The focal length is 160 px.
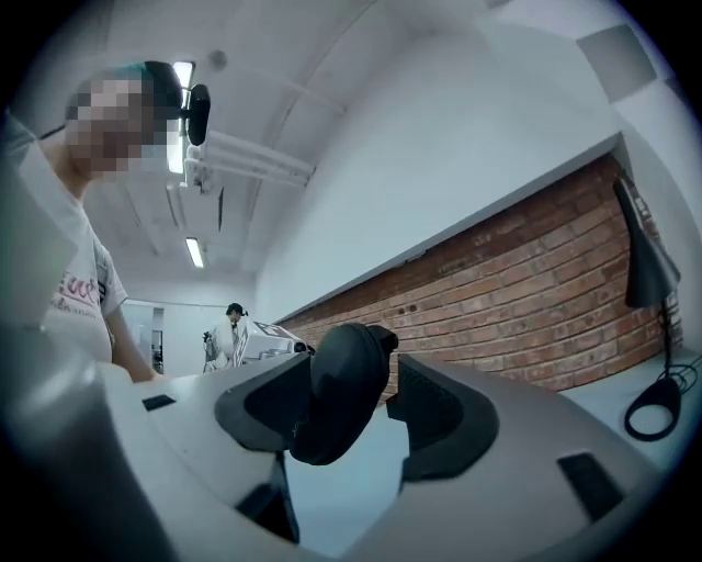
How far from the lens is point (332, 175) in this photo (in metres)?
1.390

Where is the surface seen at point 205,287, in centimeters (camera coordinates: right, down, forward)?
(-362.8, 28.1, 333.0)

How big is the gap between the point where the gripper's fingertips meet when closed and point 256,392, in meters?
0.065

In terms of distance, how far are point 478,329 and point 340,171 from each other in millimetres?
1456

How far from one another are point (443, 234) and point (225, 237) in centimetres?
409.0

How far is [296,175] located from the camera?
1960mm

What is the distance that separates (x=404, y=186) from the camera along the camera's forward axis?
2.432ft

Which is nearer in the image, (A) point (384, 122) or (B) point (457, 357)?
(B) point (457, 357)

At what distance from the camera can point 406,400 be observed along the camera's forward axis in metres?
0.074

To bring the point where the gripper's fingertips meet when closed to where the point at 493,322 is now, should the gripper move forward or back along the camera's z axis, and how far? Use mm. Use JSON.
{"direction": "forward", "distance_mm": 379}

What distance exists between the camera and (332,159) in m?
1.450

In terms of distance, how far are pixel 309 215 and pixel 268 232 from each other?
1.889 metres

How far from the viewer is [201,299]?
3173mm

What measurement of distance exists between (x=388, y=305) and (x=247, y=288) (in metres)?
4.242

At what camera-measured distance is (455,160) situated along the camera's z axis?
526 millimetres

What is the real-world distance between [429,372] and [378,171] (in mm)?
1090

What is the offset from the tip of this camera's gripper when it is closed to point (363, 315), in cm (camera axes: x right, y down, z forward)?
(8.2, 19.9, 92.3)

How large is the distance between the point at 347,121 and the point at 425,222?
159.1 cm

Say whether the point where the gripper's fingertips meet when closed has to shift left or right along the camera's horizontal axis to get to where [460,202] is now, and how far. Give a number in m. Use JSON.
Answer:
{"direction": "right", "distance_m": 0.406}

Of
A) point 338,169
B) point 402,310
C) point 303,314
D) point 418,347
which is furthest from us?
point 303,314

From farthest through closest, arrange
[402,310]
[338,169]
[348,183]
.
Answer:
[338,169], [348,183], [402,310]

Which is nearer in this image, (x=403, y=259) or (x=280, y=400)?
(x=280, y=400)

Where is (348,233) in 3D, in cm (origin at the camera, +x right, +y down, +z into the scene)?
(-2.3, -28.3, 107.9)

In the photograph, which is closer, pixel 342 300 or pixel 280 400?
pixel 280 400

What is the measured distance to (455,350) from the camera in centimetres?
58.0

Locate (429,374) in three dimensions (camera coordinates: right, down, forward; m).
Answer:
(0.034, 0.043, 0.062)

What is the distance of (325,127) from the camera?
5.233ft
